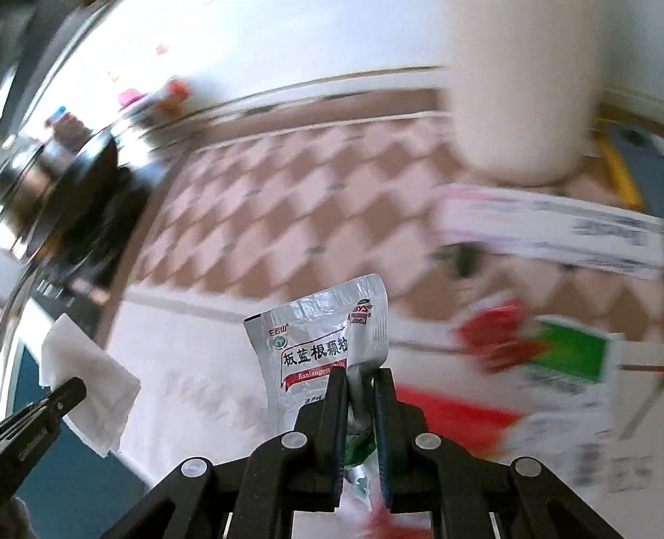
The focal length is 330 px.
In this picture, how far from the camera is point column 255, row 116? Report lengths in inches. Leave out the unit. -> 19.3
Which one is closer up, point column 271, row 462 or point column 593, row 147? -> point column 271, row 462
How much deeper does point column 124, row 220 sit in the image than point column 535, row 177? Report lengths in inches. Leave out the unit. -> 9.5
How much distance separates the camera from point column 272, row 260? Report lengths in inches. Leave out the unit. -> 13.6
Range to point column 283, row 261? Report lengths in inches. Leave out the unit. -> 13.4
